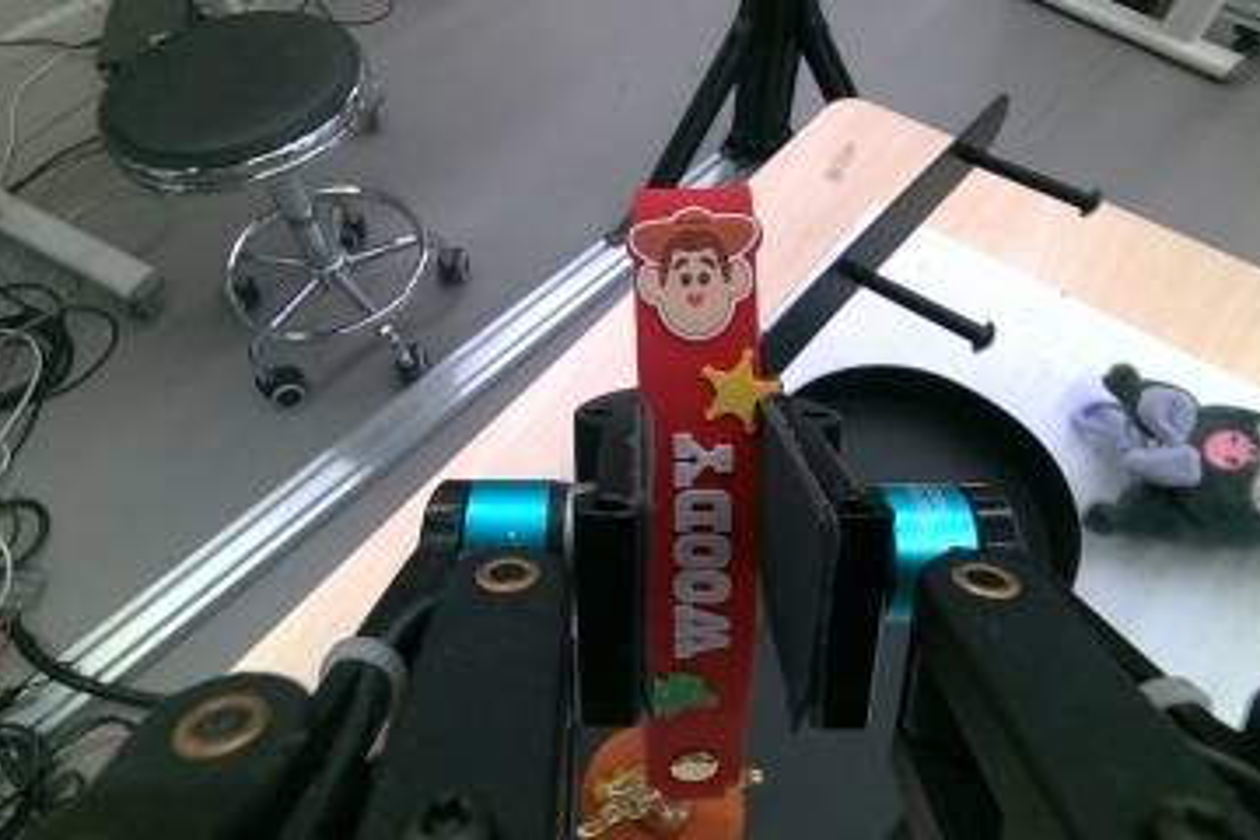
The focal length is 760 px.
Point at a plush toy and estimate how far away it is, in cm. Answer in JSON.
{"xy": [1237, 488], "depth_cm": 32.8}
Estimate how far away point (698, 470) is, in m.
0.108
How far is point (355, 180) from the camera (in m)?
1.467
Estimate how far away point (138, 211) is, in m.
1.426
